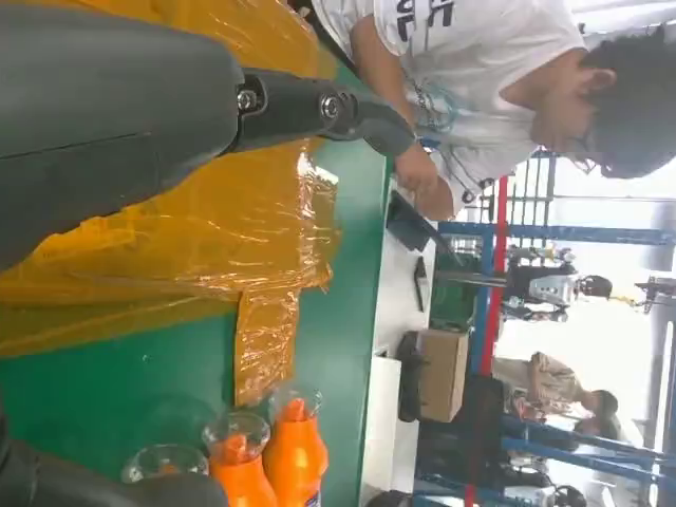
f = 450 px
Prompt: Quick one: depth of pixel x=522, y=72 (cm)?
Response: 74.2 centimetres

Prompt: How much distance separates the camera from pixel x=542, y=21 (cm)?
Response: 70.4 centimetres

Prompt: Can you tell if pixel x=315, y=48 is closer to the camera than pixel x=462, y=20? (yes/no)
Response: yes

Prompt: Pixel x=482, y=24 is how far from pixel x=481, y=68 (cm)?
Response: 6.8 centimetres

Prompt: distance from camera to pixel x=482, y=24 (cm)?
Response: 71.3 centimetres

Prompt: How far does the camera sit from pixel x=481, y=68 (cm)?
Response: 75.9 centimetres

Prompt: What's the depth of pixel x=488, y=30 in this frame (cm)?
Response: 71.8 centimetres

